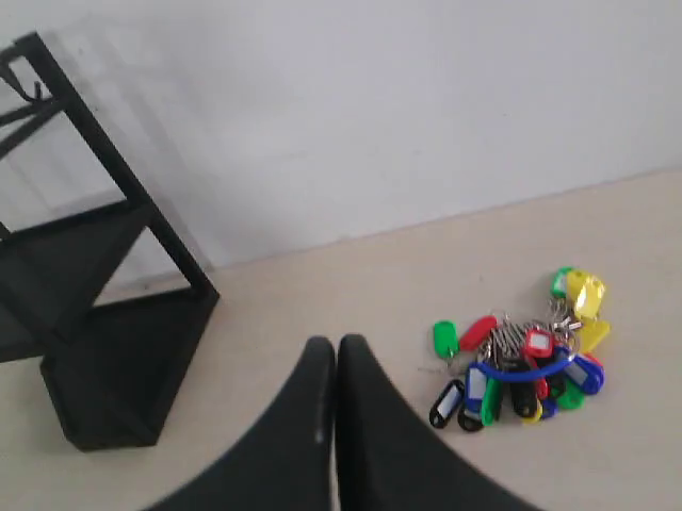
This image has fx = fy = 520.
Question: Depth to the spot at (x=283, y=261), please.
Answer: From the look of it, the spot at (x=283, y=261) is 74 centimeters from the camera.

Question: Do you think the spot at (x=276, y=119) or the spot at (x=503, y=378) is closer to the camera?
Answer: Of the spot at (x=276, y=119) and the spot at (x=503, y=378), the shallower in depth is the spot at (x=503, y=378).

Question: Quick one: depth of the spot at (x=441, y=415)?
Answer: The spot at (x=441, y=415) is at a depth of 44 centimeters.

